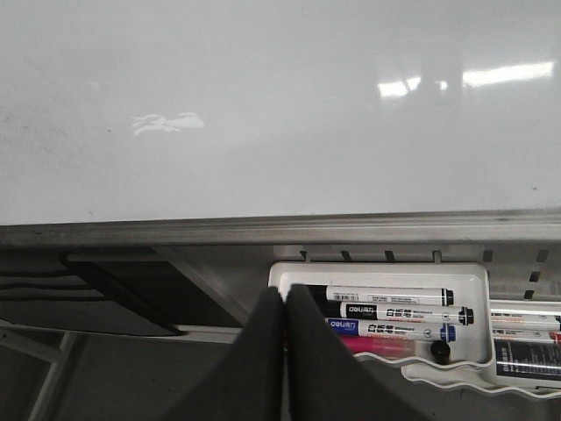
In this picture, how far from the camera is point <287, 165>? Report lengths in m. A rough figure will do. 0.28
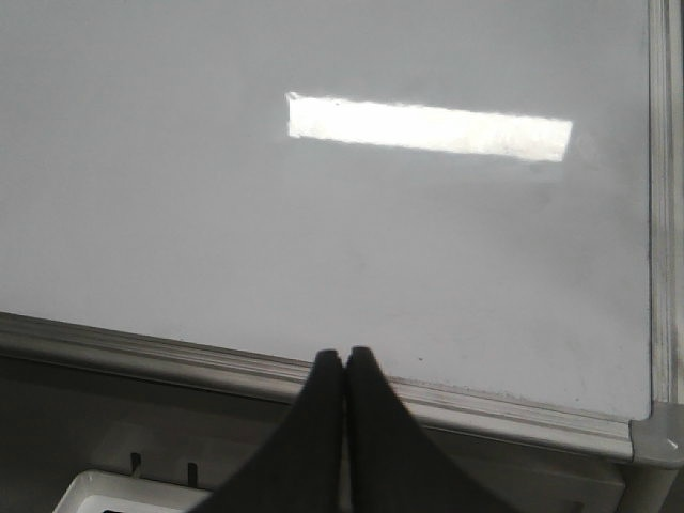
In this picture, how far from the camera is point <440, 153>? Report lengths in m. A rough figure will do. 0.31
